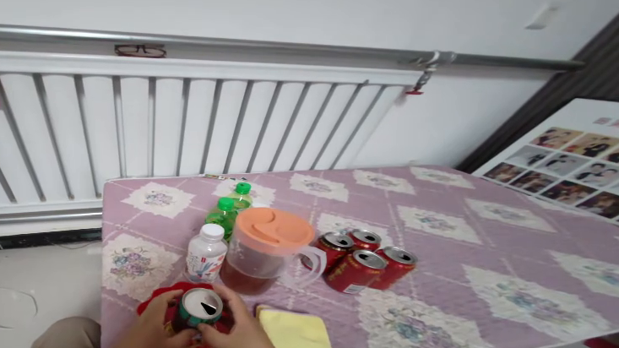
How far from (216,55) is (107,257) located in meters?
0.76

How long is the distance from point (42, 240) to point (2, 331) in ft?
1.58

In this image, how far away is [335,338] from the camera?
1.584ft

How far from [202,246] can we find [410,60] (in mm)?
1148

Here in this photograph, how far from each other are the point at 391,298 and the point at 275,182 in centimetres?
57.2

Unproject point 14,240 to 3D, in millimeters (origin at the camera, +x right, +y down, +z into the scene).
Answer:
(-1197, 357, 715)

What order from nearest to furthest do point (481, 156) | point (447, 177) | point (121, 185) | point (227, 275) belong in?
1. point (227, 275)
2. point (121, 185)
3. point (447, 177)
4. point (481, 156)

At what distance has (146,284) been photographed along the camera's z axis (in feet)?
1.36

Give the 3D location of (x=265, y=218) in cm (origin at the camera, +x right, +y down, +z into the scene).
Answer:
(-6.4, 9.7, 47.0)

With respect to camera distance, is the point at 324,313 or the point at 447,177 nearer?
the point at 324,313

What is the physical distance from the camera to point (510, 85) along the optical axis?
2051 millimetres

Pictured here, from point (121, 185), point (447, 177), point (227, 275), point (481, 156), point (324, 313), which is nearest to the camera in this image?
point (227, 275)

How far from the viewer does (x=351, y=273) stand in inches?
22.36

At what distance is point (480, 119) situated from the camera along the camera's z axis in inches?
80.01

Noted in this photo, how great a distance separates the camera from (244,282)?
1.558 ft

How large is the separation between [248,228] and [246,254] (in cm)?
5.7

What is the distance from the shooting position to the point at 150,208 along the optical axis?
657 millimetres

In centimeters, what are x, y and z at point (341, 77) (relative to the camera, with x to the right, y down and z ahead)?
(7.5, -39.0, 103.9)

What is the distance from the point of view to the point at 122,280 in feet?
1.31

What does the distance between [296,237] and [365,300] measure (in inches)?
11.54

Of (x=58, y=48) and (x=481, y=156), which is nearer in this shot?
(x=58, y=48)

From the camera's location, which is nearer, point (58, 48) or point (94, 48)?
point (58, 48)

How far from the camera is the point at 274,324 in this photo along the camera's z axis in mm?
421
